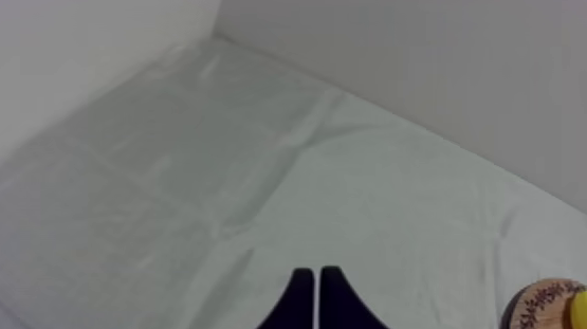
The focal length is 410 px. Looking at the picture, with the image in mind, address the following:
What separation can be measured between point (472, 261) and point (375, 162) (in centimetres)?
18.2

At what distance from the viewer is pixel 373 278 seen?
0.375 meters

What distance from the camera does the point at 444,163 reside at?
586mm

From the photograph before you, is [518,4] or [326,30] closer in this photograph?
[518,4]

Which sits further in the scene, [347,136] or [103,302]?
[347,136]

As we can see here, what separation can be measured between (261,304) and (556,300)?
14.02 inches

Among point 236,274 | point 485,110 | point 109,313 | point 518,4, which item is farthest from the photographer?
point 485,110

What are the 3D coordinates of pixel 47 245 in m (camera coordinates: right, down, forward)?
(-0.217, 0.069, 0.307)

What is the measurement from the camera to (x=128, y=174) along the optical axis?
405 millimetres

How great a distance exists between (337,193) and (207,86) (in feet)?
0.842

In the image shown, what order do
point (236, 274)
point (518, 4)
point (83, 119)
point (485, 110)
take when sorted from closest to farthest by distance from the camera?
point (236, 274)
point (83, 119)
point (518, 4)
point (485, 110)

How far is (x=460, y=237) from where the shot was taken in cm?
45.7

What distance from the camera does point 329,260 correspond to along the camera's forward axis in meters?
0.380

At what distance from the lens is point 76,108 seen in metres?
0.462

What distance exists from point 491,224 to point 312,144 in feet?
0.861

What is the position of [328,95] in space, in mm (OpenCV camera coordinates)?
(55, -109, 641)

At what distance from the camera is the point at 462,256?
1.410ft

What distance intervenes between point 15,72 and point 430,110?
23.44 inches

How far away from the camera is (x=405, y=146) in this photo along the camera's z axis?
591 mm

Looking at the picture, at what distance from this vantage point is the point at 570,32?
51.9 cm

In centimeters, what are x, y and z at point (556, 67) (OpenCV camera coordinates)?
(42.2, -16.2, 54.8)

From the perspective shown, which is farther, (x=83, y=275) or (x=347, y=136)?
(x=347, y=136)

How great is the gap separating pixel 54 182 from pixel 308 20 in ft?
1.526
